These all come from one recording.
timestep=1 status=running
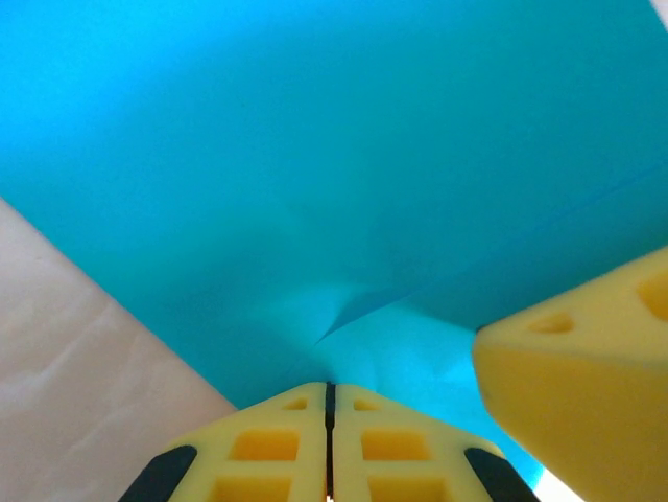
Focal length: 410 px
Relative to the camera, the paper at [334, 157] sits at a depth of 8.7 cm.
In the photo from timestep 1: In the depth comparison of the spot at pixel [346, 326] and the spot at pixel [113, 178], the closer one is the spot at pixel [113, 178].
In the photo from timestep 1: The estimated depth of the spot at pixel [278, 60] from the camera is 8.0 cm.
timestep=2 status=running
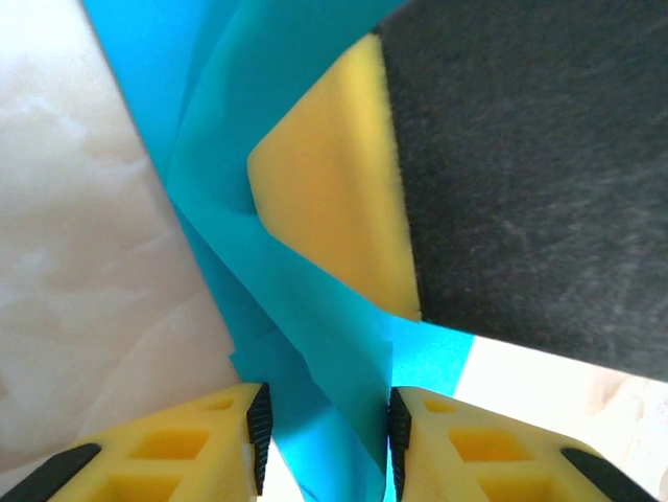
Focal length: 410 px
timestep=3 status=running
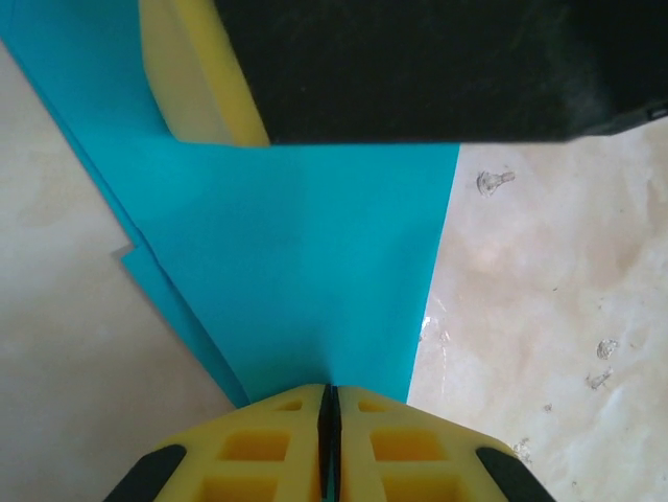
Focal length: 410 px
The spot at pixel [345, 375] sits 9.8 cm from the camera.
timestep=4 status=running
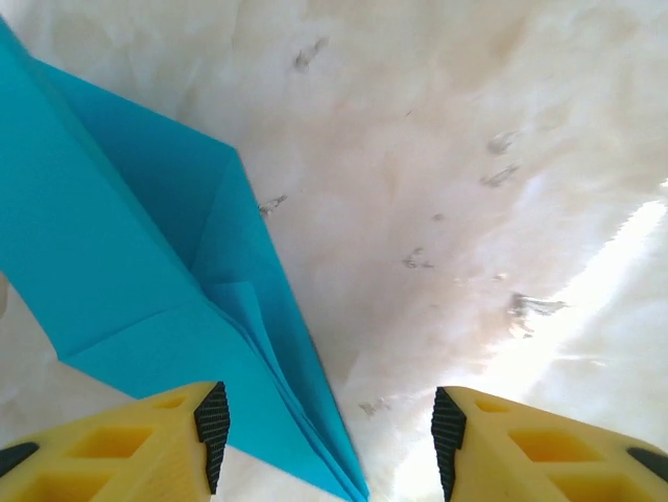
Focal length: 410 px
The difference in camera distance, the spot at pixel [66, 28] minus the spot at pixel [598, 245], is 2.4 cm.
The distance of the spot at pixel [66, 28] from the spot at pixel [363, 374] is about 17.2 cm.
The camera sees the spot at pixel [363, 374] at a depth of 14.9 cm.
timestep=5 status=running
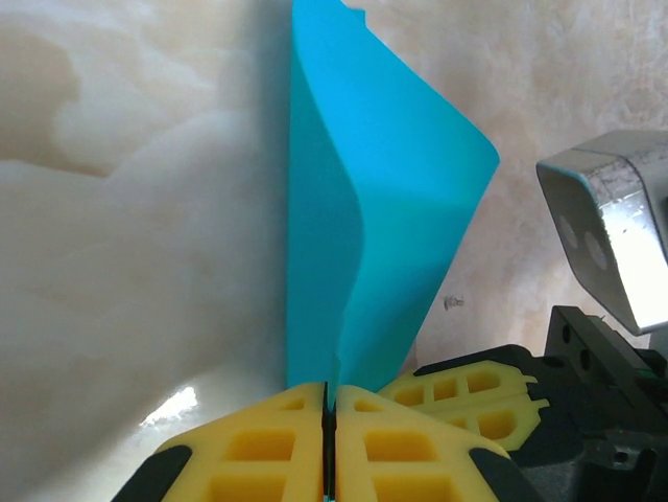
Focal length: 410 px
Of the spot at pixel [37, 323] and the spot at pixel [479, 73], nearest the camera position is the spot at pixel [37, 323].
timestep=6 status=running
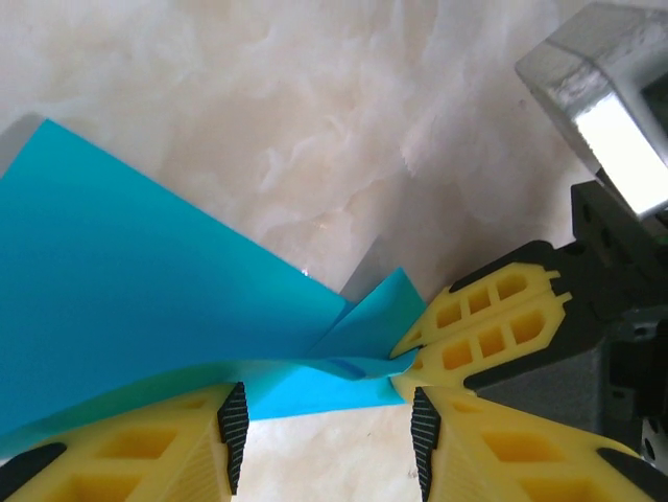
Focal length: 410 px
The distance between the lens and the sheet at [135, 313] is 10.6 cm.
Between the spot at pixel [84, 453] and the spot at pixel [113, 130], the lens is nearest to the spot at pixel [84, 453].
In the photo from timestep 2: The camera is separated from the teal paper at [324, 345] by 9.9 cm.
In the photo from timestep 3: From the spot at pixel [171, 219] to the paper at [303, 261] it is 3.0 cm.
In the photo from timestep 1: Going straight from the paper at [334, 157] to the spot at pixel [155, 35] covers 4.0 cm.
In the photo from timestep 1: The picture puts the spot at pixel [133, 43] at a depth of 7.0 cm.
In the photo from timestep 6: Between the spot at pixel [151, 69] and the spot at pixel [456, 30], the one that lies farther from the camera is the spot at pixel [456, 30].
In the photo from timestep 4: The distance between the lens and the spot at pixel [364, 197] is 14.2 cm.
